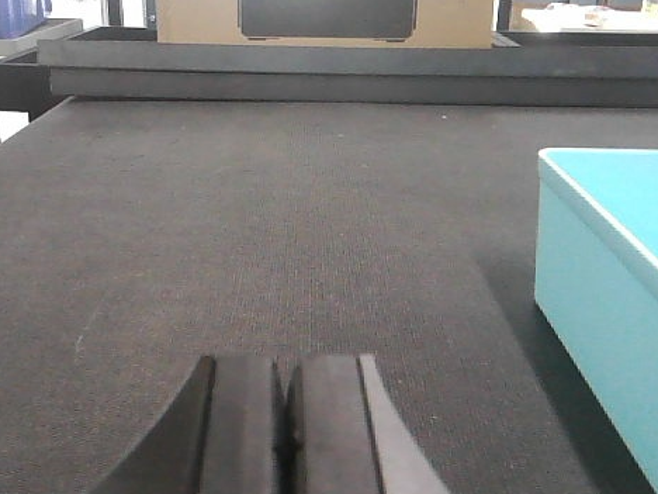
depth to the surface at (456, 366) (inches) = 15.6
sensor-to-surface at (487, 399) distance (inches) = 14.7
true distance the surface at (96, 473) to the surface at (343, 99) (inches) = 28.5
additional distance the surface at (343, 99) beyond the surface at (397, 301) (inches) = 19.5
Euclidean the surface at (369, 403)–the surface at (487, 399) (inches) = 11.6
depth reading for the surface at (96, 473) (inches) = 12.2
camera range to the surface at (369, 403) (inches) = 3.7
